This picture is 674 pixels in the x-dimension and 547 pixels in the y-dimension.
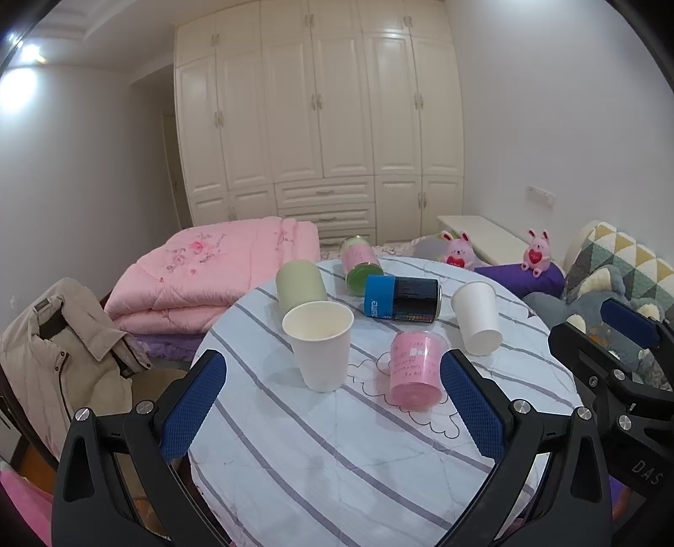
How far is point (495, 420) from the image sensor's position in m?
0.060

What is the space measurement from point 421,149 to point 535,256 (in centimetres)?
143.6

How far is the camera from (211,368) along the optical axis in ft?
0.305

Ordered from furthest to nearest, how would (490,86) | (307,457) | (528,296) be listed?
(490,86) → (528,296) → (307,457)

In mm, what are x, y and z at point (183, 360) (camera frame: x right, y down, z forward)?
(-633, 361, 943)

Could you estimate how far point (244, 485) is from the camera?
0.554 feet

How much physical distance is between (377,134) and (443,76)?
80.5 centimetres

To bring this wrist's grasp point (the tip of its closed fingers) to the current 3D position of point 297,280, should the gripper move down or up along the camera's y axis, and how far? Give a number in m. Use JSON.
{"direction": "up", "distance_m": 0.030}

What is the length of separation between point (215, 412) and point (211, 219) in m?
2.106

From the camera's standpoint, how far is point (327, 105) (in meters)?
1.640

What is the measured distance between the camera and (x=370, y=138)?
176.4 centimetres

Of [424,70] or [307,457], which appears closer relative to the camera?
[307,457]

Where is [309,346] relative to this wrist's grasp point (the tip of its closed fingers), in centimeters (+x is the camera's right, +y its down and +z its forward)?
(-2.1, 3.1, 10.8)

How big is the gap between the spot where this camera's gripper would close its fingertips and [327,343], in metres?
0.110

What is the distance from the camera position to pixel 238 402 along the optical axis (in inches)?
10.24

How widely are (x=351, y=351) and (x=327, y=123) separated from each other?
186.4cm

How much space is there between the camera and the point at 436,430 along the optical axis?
0.697 ft

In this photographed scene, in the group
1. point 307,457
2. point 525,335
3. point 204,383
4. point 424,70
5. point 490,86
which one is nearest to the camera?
point 204,383

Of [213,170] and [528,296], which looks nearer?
[528,296]

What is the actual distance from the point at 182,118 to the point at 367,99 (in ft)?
4.961

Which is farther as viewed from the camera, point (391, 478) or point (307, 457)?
point (307, 457)

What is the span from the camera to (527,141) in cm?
100.6

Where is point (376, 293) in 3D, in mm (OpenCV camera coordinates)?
(64, 24, 364)

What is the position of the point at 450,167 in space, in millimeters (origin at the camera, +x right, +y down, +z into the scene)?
(979, -902, 1843)

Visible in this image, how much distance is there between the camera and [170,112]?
2.520m

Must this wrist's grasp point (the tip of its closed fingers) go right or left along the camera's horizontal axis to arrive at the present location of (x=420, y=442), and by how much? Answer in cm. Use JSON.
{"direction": "right", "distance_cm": 8.6}

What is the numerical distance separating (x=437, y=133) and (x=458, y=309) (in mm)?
1948
